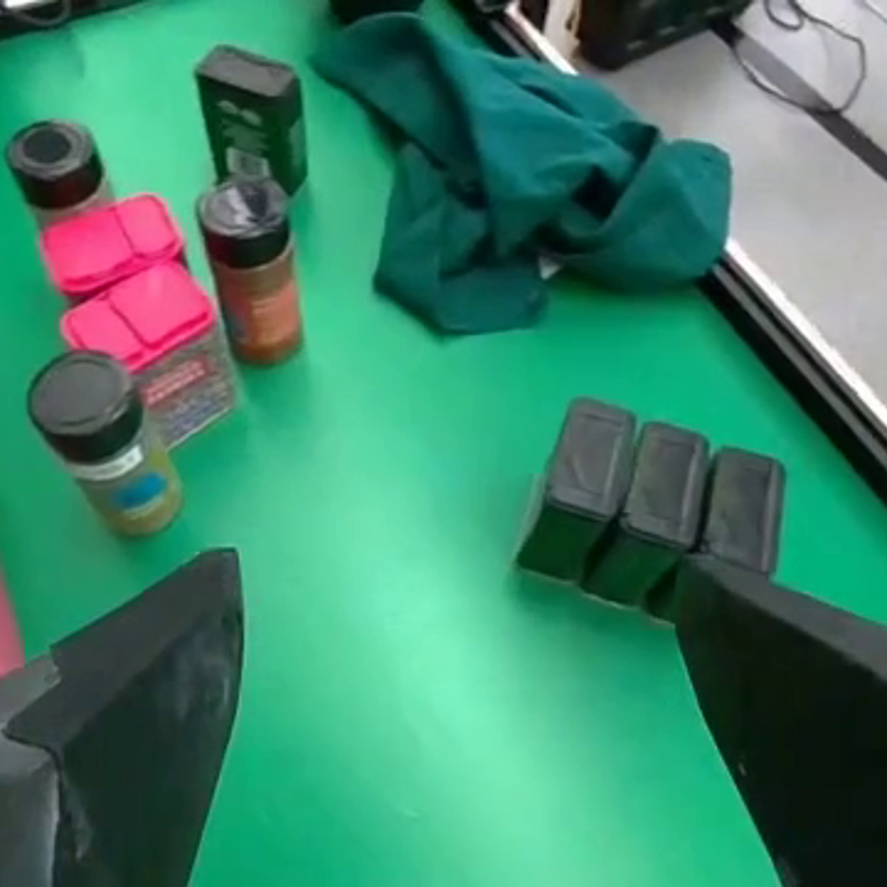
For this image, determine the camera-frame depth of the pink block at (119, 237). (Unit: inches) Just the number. 15.8
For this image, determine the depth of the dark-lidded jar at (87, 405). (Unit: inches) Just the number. 12.8
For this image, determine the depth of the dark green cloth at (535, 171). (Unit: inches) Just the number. 18.1
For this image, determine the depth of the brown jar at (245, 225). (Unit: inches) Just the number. 14.8
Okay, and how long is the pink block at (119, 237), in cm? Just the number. 6.4
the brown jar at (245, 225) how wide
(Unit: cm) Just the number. 4.0
